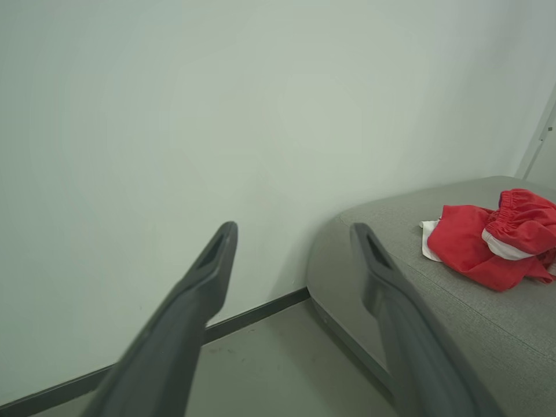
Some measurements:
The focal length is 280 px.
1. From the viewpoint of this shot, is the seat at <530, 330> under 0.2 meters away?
No
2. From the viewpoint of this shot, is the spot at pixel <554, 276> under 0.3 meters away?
No
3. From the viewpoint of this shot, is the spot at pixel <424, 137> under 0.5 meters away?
No
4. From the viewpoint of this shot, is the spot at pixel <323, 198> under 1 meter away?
Yes
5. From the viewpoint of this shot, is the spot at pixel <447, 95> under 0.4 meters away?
No
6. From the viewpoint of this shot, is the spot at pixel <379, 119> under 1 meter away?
Yes
